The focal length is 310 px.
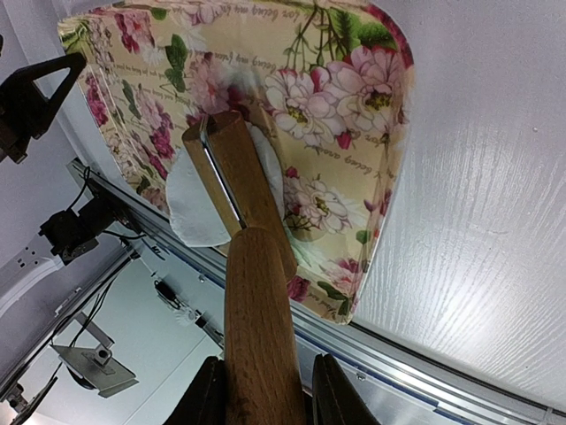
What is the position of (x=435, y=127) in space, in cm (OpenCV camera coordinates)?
(5.3, -2.8, 9.0)

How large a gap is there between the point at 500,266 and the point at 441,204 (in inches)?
1.62

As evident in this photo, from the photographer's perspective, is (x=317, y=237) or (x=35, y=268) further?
(x=35, y=268)

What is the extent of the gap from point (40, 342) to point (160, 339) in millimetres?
1017

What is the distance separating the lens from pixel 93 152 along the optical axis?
0.437 m

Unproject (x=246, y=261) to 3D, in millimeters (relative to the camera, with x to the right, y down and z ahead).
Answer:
(-12, 19, 116)

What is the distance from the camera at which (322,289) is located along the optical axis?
0.734 ft

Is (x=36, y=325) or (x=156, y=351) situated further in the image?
(x=156, y=351)

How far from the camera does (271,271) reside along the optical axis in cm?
11.3

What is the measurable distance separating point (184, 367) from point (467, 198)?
6.590ft

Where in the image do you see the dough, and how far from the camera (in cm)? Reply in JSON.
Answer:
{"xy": [193, 205], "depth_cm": 16.2}

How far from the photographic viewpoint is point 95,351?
30.02 inches

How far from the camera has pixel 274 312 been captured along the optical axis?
9.9 centimetres

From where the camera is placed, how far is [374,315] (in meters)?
0.204

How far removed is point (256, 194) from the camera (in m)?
0.138

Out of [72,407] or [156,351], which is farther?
[156,351]

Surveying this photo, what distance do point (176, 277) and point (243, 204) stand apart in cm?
53.7

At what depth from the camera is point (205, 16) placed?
11.1 centimetres
